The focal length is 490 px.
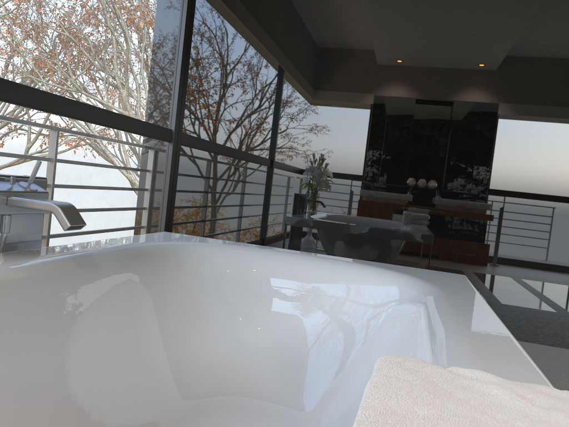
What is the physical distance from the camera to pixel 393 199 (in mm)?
3171

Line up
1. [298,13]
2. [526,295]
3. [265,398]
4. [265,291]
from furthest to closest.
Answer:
[298,13] → [526,295] → [265,291] → [265,398]

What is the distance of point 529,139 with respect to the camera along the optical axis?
297cm

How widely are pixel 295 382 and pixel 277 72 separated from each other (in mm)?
2217

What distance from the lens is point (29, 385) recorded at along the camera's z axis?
3.75 ft

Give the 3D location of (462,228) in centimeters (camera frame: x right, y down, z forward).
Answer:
(111, 13, 307)

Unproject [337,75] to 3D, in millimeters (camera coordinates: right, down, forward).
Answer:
(350, -873, 3245)

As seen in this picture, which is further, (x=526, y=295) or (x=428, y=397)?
(x=526, y=295)

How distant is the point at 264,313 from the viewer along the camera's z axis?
192 centimetres

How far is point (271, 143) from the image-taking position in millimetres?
3360

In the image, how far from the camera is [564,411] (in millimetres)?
360

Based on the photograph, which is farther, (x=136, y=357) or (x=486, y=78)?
(x=486, y=78)

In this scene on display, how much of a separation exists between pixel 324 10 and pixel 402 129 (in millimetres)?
950

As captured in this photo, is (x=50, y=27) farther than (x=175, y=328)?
Yes

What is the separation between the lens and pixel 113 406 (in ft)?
4.45

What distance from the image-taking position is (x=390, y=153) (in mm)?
3171

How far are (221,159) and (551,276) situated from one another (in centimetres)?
223

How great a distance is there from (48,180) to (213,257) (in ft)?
12.7

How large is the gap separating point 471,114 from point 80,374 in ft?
8.66

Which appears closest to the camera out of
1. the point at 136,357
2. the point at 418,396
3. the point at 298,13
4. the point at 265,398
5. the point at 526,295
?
the point at 418,396

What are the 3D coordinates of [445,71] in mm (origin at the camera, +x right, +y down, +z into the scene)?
(1006, -857, 3082)

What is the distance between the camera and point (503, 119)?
301 cm

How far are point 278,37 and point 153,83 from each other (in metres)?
4.18
